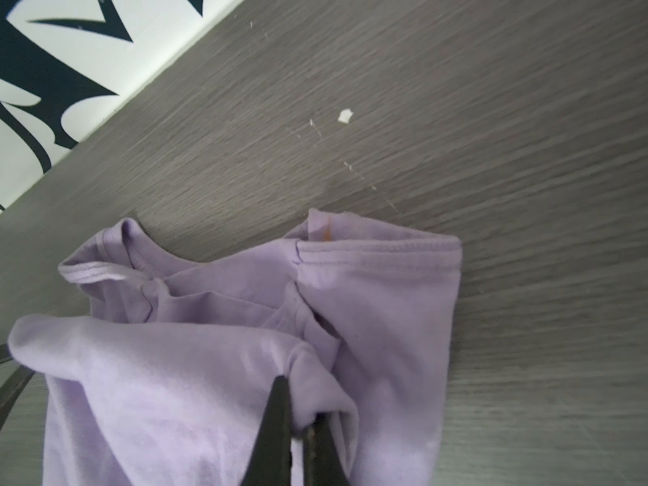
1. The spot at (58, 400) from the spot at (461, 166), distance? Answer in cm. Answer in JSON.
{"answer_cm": 25.1}
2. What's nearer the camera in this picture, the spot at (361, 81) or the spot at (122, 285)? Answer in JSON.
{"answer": "spot at (361, 81)"}
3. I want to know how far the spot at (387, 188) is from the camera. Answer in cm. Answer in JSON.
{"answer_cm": 13.3}
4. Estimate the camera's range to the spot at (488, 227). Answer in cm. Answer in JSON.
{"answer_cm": 11.4}
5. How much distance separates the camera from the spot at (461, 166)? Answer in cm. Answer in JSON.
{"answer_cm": 12.0}
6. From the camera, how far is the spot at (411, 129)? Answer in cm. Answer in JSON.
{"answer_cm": 13.1}
